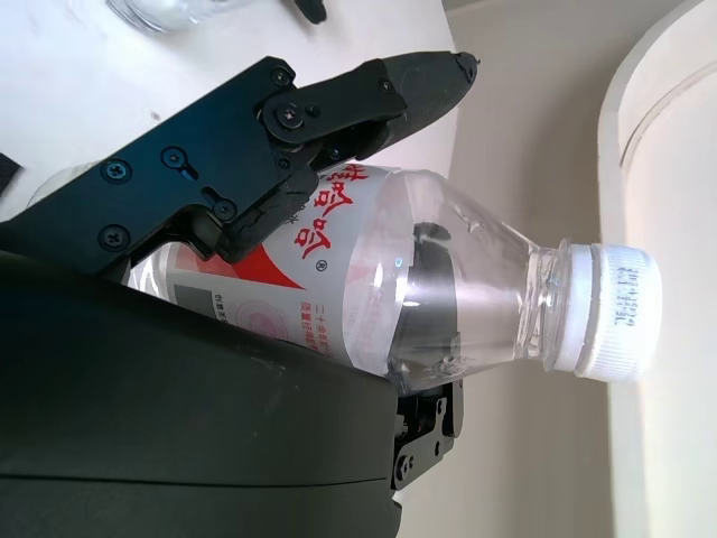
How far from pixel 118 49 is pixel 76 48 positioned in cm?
2.6

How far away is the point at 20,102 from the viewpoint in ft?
0.69

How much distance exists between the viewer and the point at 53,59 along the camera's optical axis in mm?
225

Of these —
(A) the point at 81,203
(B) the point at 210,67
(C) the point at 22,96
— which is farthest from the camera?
(B) the point at 210,67

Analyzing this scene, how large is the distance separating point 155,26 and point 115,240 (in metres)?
0.27

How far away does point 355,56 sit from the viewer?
1.700 feet

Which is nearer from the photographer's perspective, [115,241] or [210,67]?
[115,241]

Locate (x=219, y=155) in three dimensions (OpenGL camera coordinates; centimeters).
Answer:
(-2.6, 2.0, -7.6)

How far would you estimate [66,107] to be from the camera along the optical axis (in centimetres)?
23.2

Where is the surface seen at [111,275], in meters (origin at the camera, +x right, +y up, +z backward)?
(-0.039, -0.001, -0.067)

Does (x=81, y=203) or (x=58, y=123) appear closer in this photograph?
(x=81, y=203)

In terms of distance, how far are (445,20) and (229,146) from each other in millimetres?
925

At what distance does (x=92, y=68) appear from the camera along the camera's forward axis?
24.3cm

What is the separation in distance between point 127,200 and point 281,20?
38.7 cm

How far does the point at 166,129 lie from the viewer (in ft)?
0.24

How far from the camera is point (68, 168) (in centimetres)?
23.5

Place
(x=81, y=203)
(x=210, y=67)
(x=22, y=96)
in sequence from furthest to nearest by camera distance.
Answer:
1. (x=210, y=67)
2. (x=22, y=96)
3. (x=81, y=203)

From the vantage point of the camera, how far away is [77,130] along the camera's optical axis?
238 mm

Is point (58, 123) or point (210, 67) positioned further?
point (210, 67)

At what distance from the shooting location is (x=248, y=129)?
0.08 m

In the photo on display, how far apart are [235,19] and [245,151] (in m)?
0.32

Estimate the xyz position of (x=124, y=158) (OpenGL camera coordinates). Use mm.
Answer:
(-38, 18, -69)

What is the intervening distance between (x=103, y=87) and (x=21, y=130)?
0.06m
